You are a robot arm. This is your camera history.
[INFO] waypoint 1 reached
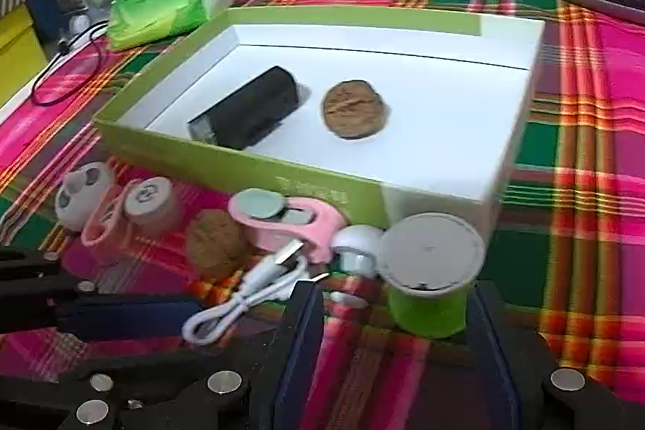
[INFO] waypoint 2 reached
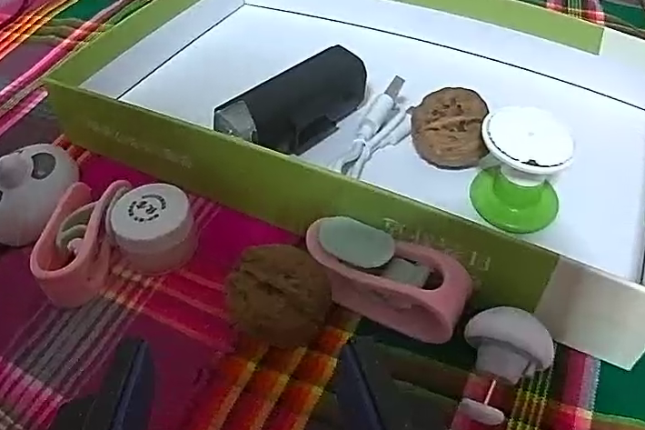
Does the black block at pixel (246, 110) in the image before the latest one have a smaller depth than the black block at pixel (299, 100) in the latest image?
no

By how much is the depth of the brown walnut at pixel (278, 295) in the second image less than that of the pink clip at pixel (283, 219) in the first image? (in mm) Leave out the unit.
31

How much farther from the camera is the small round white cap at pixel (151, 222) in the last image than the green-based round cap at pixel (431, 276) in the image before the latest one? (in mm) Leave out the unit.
41

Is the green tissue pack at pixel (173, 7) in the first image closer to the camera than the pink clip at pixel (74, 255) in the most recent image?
no

